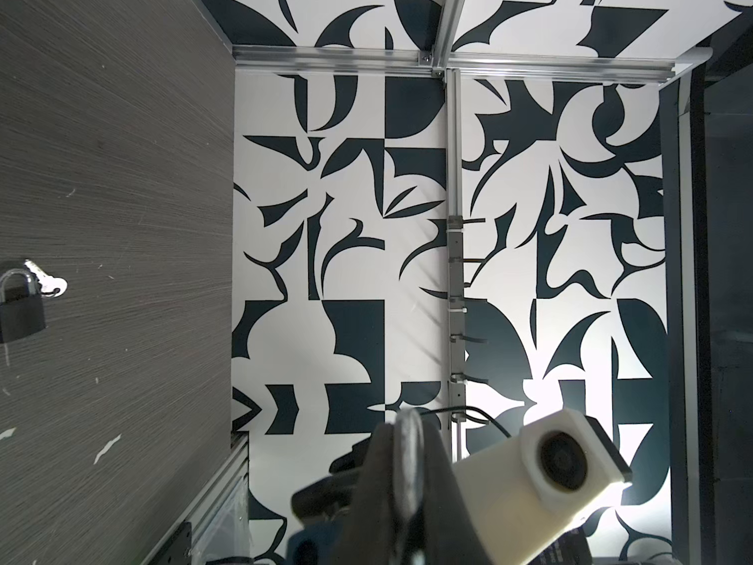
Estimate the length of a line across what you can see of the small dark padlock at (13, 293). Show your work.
Actual size ≈ 5.1 cm
Endpoints: (10, 269), (20, 338)
Size in pixels = sqrt((20 - 10)^2 + (338 - 269)^2) = 70 px
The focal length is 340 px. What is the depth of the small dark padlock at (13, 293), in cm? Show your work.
Distance = focal length * actual size / size in pixels = 340 * 5.1 / 70 = 24.8 cm
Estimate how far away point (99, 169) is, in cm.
34.3
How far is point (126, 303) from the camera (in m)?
0.380
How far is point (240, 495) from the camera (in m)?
0.654
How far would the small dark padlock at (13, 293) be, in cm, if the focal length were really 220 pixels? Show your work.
Distance = focal length * actual size / size in pixels = 220 * 5.1 / 70 = 16.0 cm
